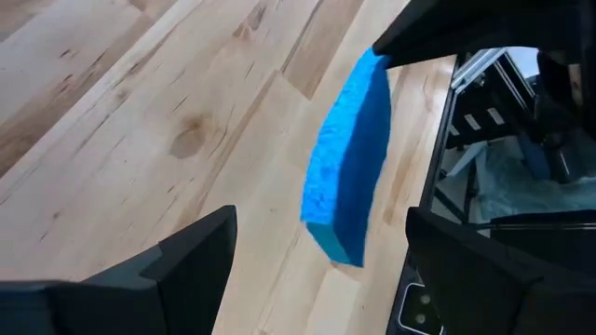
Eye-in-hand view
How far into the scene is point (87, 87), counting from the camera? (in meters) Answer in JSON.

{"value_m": 0.182}

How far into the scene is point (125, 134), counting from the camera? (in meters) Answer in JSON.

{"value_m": 0.190}

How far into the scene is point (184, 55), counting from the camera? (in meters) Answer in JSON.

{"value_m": 0.221}

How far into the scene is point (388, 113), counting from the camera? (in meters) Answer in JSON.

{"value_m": 0.178}

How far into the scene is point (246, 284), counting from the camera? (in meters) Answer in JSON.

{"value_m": 0.221}

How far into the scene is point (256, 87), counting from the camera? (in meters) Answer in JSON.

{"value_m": 0.252}

